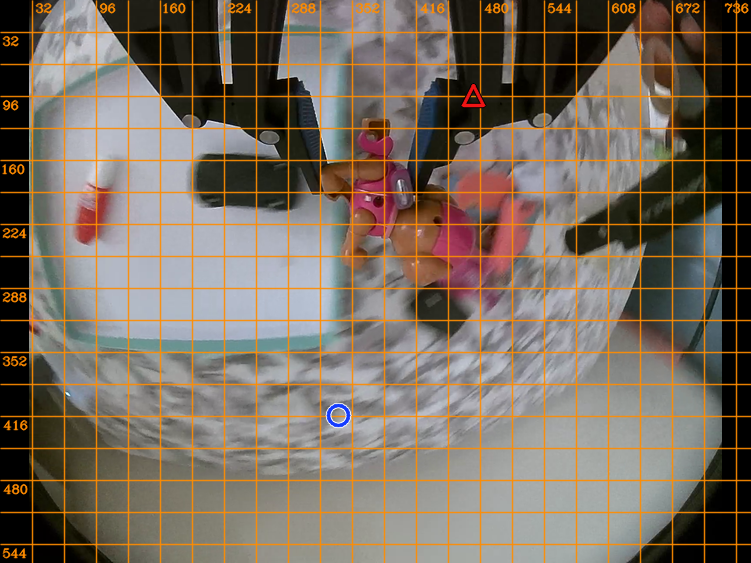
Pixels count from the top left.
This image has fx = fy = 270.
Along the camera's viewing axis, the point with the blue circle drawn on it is 0.285 meters out.
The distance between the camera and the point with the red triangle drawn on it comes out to 0.056 meters.
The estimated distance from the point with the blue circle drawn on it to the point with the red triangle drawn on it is 0.335 meters.
